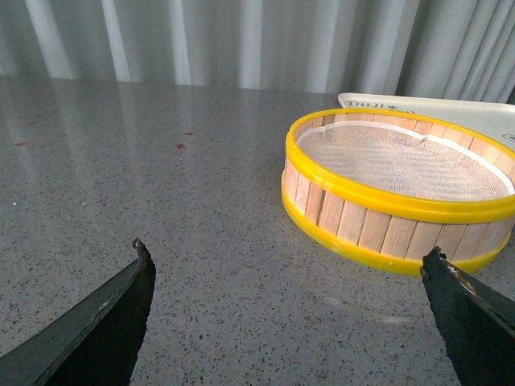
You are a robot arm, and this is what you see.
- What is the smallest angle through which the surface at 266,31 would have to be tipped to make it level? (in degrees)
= 89
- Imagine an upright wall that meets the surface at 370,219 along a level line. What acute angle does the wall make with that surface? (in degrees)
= 2
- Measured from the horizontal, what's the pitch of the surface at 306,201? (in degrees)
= 89
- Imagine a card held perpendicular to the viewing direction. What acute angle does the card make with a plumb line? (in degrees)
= 31
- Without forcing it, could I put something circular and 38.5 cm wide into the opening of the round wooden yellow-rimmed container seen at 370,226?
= no
